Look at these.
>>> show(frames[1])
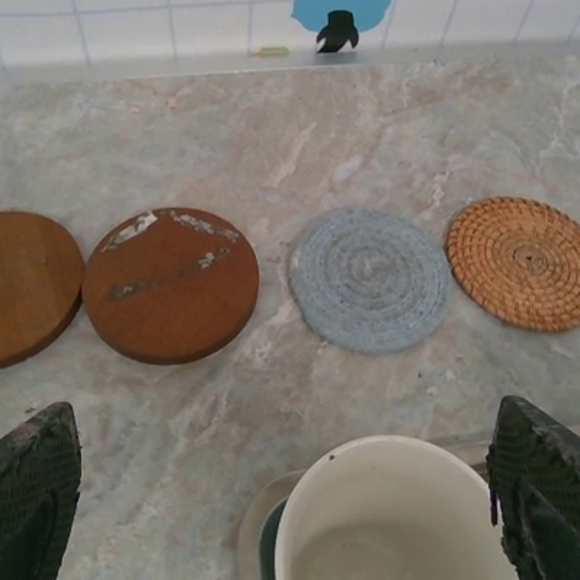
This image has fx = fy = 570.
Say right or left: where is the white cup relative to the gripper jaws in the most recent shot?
Right

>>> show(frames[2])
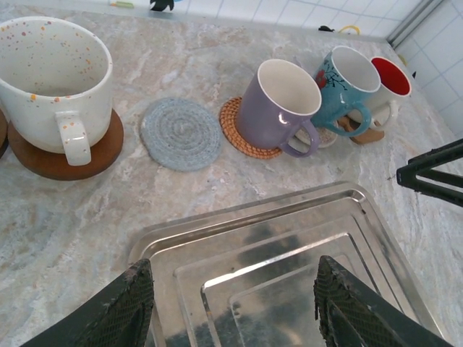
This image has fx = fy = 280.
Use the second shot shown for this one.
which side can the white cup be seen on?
Left

